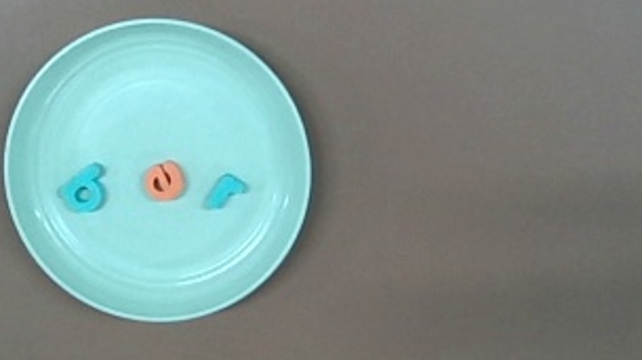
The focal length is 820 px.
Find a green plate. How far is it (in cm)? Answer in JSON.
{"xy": [144, 93], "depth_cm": 54.3}
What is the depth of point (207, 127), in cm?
54.6
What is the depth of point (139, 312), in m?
0.544
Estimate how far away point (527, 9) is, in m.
0.540
